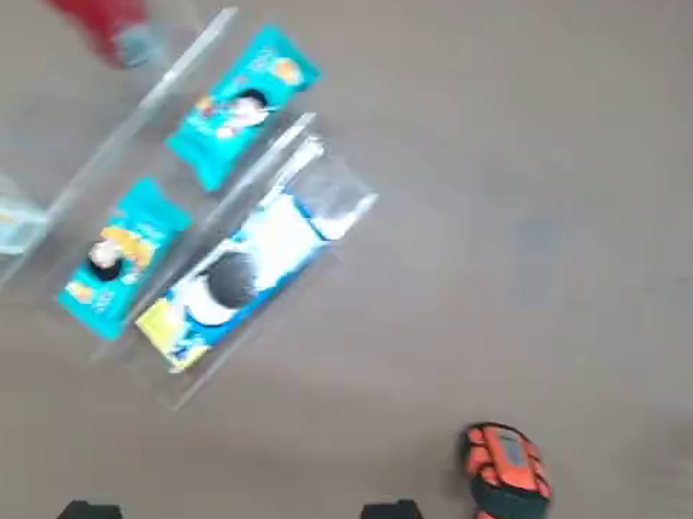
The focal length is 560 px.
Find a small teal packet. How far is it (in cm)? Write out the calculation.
Pixel: (233, 113)
Opposite edges: (190, 164), (296, 47)
Span in pixels = sqrt((296 - 190)^2 + (164 - 47)^2) = 158 px
Actual span ≈ 11.9 cm
Distance = focal length * actual span / span in pixels = 560 * 11.9 / 158 = 42.2 cm
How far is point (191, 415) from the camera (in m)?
0.583
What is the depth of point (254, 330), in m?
0.570
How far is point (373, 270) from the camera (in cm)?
55.7
